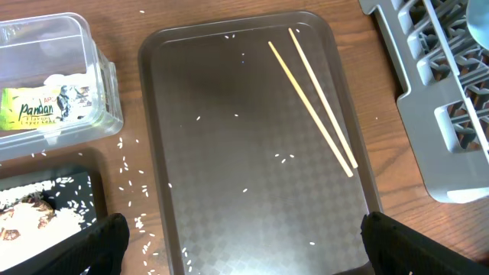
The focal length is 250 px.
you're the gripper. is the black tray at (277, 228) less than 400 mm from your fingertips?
yes

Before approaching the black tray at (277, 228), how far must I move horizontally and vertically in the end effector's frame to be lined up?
44 mm to the right / 194 mm down

